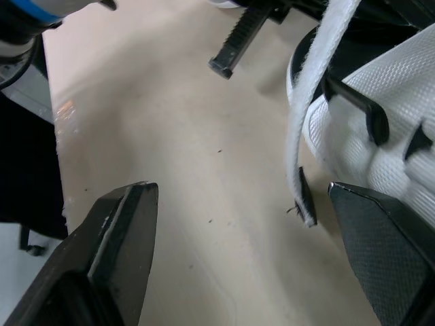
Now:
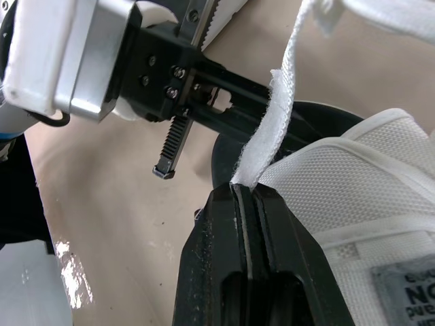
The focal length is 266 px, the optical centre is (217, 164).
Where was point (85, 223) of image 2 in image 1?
[108, 150]
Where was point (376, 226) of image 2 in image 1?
out of view
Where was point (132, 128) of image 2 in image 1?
[182, 58]
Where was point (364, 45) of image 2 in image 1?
out of view
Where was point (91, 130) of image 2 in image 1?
[130, 63]
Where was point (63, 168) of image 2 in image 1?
[90, 100]
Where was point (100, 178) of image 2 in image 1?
[136, 106]
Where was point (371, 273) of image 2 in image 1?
out of view
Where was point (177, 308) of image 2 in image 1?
on the gripper
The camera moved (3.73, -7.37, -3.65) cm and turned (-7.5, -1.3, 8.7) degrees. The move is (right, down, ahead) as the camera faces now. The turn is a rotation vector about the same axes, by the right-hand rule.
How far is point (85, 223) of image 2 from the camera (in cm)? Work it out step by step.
Same point in image 1: (108, 150)
Lens distortion: small
Without the rotation = (108, 150) rotated by (7.5, 1.3, -8.7) degrees = (110, 131)
Disparity in y = 131 - 223 = -92 px
Pixels from centre = 131 - 164 = -33 px
Depth = (focal length · move down - pixels from centre · move ahead) / disparity = (266 · (-7.37) - (-33) · (-3.65)) / (-92) = (-1960.42 - 120.45) / (-92) = -2080.87 / (-92) = 22.6 cm
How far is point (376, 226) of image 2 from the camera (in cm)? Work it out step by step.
Same point in image 1: out of view, so can't triangulate
Depth by eye ≈ 9.6 cm
